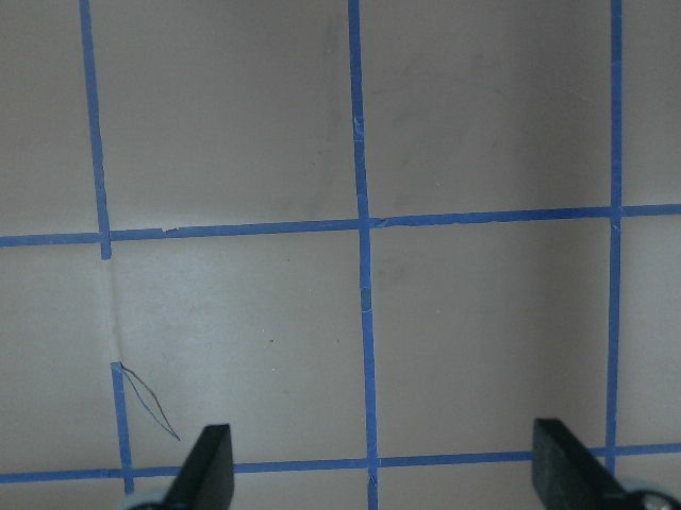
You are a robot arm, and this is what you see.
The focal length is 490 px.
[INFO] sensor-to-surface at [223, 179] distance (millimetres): 462
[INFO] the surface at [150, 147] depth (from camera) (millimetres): 458
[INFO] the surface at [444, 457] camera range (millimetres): 496
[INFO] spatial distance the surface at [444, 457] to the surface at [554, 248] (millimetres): 234
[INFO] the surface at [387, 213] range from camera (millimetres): 466
